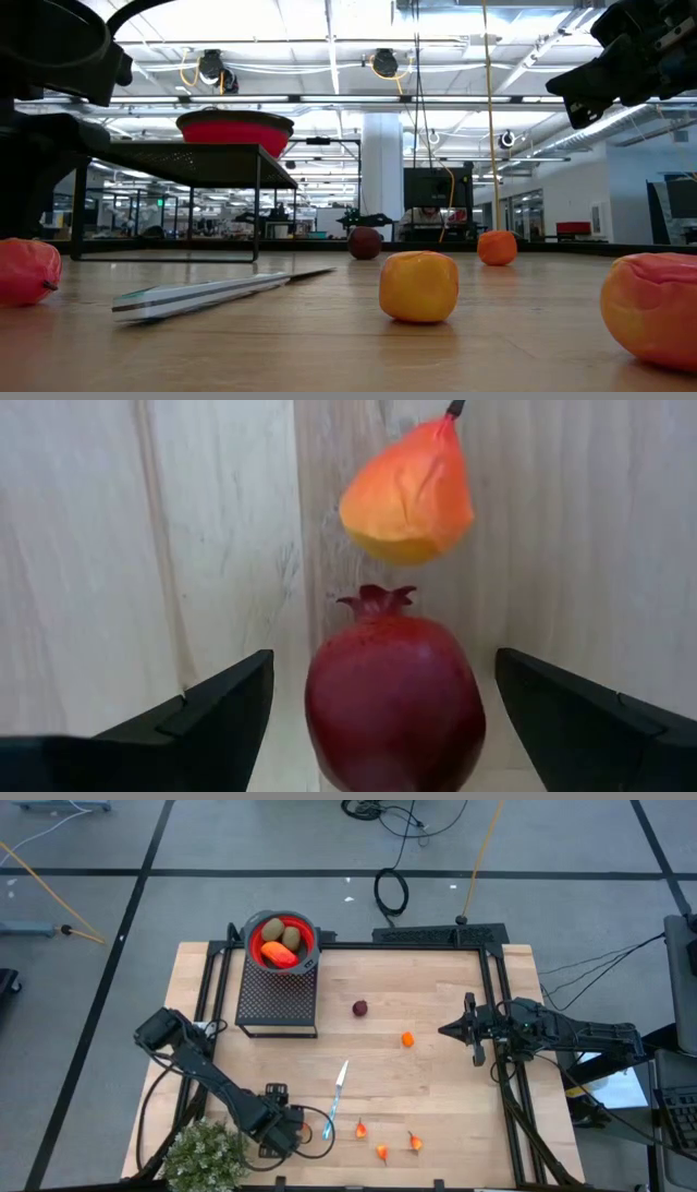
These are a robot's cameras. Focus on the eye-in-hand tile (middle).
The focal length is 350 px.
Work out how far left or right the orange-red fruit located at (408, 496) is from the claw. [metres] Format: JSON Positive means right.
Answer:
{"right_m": 0.002}
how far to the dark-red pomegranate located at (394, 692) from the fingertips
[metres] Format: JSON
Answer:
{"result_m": 0.037}
